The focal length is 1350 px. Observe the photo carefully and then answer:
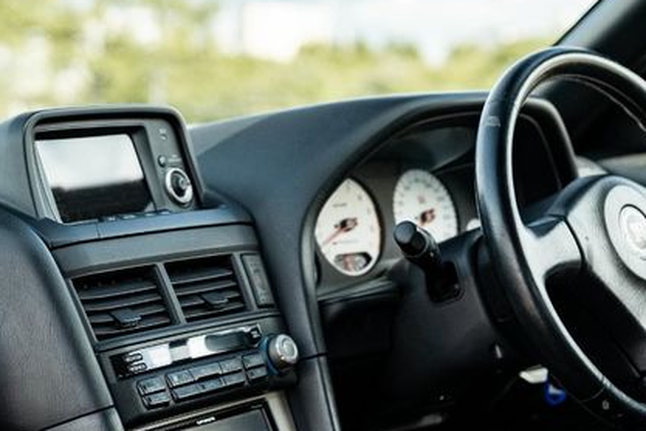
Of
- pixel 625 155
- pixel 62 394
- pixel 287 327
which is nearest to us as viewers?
pixel 62 394

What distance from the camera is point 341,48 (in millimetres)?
12006

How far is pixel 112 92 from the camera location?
13.8 meters

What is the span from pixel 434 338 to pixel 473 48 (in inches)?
351

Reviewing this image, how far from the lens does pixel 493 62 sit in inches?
394

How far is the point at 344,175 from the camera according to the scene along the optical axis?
2.38 metres

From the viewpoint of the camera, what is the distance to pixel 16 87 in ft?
44.0

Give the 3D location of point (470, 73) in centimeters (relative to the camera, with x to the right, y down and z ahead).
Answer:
(111, -107, 1041)

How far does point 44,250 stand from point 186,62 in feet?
40.8

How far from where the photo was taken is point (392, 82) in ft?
36.4

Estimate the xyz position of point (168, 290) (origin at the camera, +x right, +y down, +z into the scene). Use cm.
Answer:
(-25, 12, 213)

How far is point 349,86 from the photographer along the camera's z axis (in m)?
11.0

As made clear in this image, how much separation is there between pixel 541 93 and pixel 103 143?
3.92ft

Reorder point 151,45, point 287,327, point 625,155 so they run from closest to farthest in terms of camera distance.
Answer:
point 287,327, point 625,155, point 151,45

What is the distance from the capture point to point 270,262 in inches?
91.8

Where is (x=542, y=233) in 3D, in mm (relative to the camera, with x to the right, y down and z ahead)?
(328, 28, 2037)

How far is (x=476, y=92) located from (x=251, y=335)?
0.74 meters

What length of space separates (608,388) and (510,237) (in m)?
0.25

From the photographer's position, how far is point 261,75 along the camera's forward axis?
1237 cm

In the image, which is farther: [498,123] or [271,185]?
[271,185]

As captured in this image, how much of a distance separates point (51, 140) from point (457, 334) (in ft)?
2.42

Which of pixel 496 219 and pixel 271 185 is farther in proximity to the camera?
pixel 271 185

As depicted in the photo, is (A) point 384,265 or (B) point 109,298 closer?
(B) point 109,298
